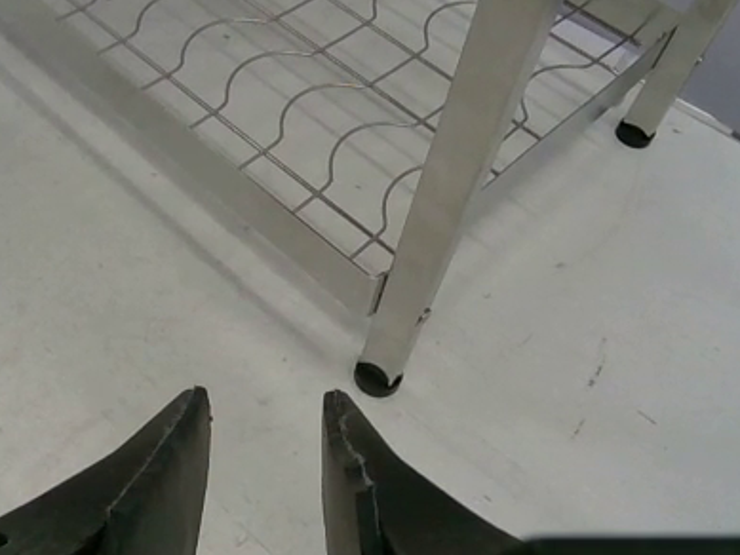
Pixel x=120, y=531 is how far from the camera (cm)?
Approximately 7.7 centimeters.
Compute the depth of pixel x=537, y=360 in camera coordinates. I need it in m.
Approximately 0.391 meters.
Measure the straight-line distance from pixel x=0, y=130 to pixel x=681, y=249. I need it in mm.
Approximately 406 millimeters.
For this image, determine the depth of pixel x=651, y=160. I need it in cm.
Approximately 49.8 centimeters.
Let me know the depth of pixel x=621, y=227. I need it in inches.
Approximately 18.0 inches.
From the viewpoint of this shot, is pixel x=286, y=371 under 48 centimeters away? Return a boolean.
True
